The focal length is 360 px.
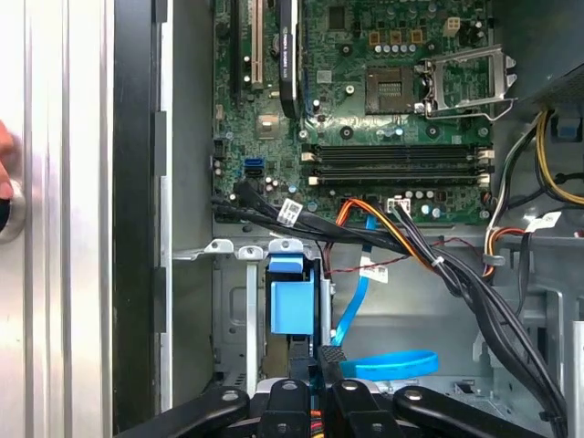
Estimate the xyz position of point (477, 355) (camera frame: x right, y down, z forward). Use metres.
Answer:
(0.142, 0.100, 0.271)

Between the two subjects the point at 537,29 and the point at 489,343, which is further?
the point at 537,29

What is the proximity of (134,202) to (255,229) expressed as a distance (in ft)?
0.556

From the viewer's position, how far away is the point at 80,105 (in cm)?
36.0

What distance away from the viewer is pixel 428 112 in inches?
12.25

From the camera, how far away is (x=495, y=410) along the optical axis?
290 millimetres

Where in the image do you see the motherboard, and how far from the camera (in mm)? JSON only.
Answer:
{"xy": [365, 101], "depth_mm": 320}

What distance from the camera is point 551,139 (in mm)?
317

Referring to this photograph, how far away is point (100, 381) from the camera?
13.83 inches

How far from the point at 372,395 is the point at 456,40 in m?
0.318

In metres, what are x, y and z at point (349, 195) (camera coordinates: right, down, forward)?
(0.048, -0.022, 0.297)

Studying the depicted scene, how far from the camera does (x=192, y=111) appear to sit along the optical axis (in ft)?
0.872

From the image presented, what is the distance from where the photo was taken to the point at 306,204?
32.2 cm

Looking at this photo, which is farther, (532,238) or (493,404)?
(493,404)

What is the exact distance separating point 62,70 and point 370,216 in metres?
0.338

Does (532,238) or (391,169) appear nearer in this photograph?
(532,238)

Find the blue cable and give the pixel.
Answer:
(388, 365)

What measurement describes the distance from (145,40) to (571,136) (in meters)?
0.350

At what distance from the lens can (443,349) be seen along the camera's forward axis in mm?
330
